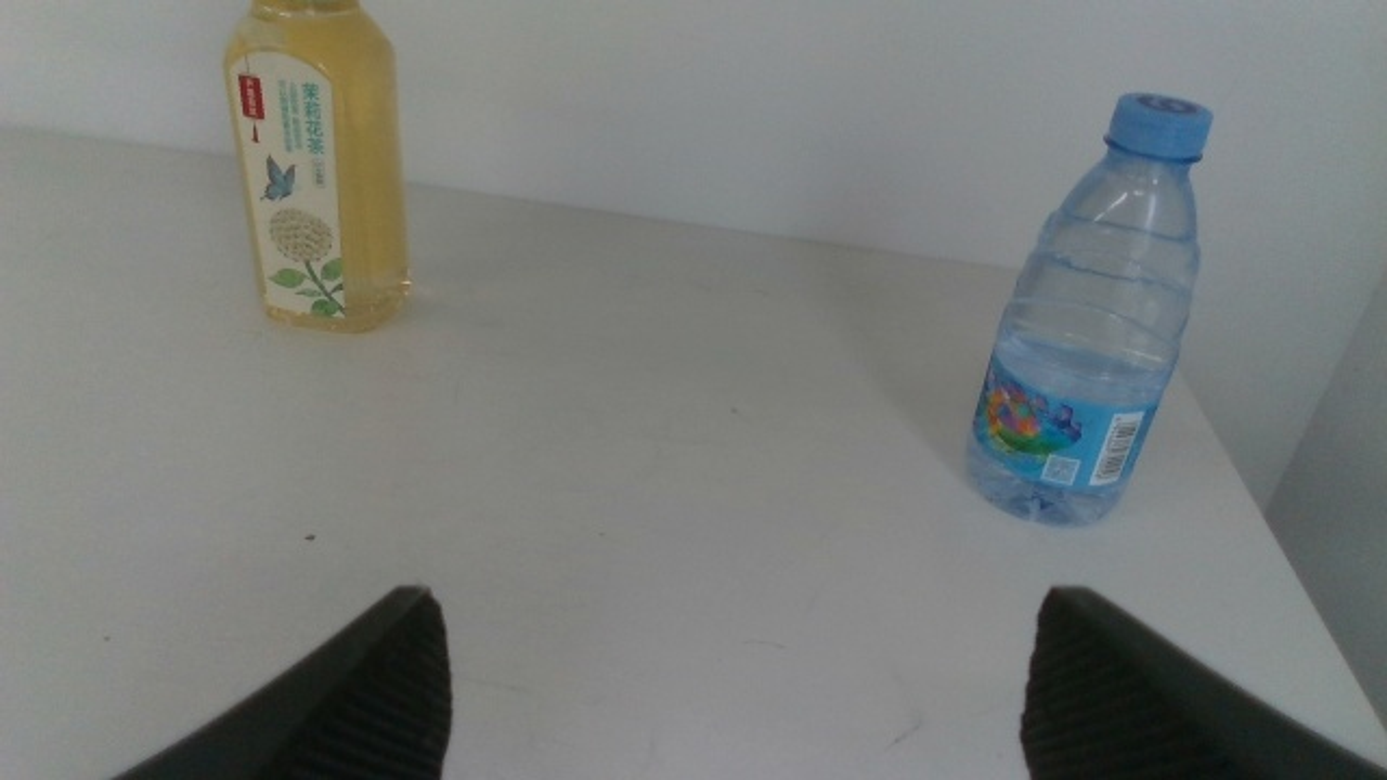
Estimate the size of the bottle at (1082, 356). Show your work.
Physical span ≈ 16.6 cm
Opposite edges: (1029, 519), (1169, 98)
Span in pixels = sqrt((1169 - 1029)^2 + (519 - 98)^2) = 444 px
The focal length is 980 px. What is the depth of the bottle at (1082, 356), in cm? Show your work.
Depth = focal length * physical span / span in pixels = 980 * 16.6 / 444 = 36.6 cm
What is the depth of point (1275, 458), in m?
0.67
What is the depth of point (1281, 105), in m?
0.55
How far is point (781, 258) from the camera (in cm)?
61.3
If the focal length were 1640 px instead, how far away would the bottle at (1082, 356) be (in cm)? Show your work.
Depth = focal length * physical span / span in pixels = 1640 * 16.6 / 444 = 61.3 cm
